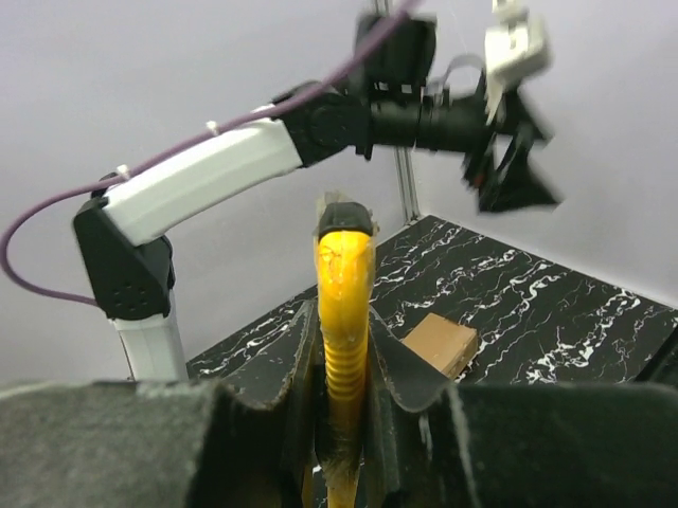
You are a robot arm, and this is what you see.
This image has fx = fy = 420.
is the point at 316,428 nearer to camera compared to the point at 88,342
Yes or no?
=> Yes.
is the point at 55,21 nearer to camera compared to the point at 65,225
Yes or no?
=> Yes.
is the point at 549,202 nearer to camera compared to the point at 245,76
Yes or no?
=> Yes.
